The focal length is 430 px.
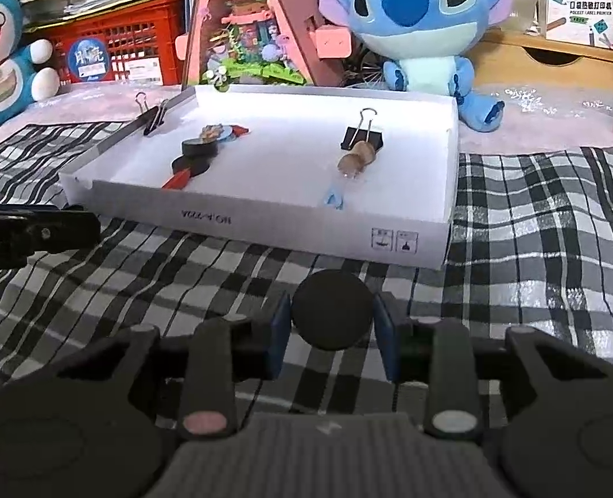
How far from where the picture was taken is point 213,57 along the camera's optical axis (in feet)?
1.500

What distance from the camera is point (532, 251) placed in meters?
0.232

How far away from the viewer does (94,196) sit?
29.7 centimetres

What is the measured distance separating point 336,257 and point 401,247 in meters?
0.040

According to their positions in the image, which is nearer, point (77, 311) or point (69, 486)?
point (69, 486)

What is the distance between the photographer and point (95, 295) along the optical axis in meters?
0.241

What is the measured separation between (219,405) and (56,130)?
0.534 m

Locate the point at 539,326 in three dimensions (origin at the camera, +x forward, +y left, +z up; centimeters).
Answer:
(19.2, -11.7, -4.2)

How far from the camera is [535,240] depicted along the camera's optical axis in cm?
23.7

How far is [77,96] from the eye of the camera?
1.852 ft

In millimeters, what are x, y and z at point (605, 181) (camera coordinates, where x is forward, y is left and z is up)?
(281, -240, 47)

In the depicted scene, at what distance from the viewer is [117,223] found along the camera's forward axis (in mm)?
301

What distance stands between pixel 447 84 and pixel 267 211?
0.254 m

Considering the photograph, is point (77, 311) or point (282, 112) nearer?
point (77, 311)

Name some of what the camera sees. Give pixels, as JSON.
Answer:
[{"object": "flat black disc", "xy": [332, 311]}]

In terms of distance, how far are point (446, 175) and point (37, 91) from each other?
626 mm

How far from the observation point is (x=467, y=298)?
0.717ft

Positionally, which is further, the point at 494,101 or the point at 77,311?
the point at 494,101
